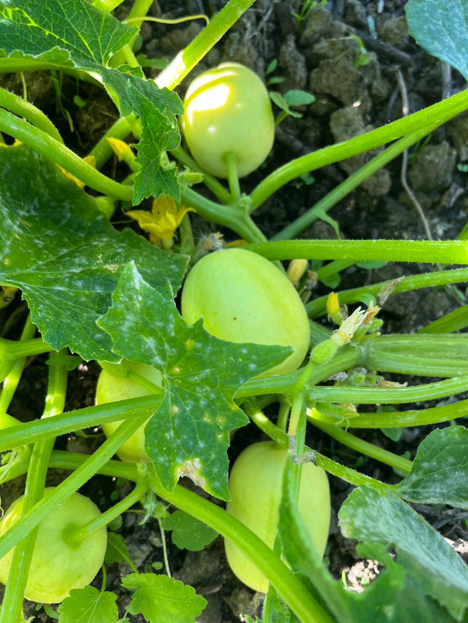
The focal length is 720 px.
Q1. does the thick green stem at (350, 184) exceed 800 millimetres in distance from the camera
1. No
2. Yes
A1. 1

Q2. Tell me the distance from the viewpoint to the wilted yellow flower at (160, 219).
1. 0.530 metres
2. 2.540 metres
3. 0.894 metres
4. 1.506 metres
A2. 1

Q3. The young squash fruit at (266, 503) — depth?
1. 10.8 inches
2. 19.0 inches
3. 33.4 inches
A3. 2

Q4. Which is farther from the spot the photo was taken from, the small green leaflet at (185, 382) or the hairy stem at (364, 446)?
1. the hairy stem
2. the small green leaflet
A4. 1

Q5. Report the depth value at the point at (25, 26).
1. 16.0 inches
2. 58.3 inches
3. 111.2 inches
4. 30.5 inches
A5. 1

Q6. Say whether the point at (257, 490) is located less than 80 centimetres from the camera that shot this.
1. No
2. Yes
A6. 2

